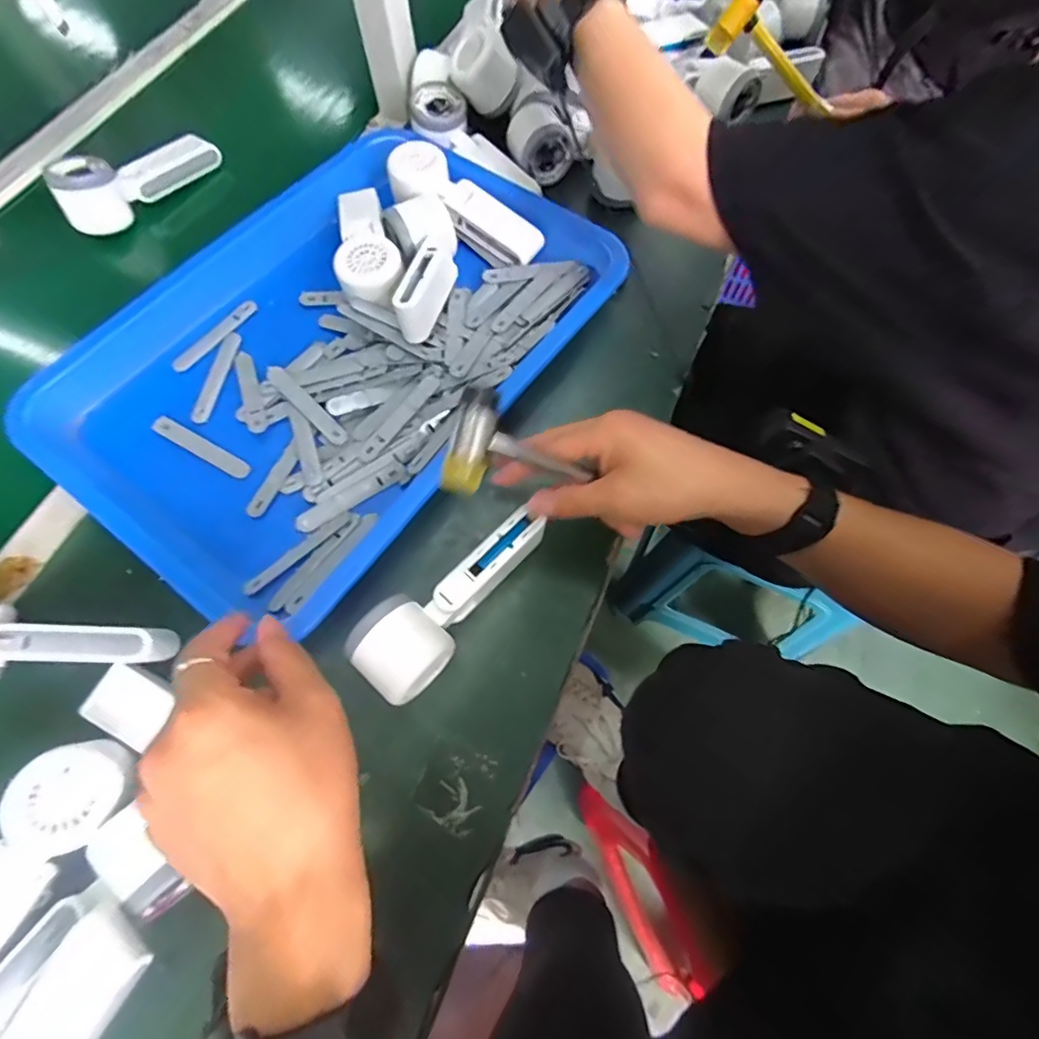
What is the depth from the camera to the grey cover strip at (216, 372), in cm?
46.8
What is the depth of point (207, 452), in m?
0.435
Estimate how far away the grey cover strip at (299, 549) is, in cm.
40.5
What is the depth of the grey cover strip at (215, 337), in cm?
48.1
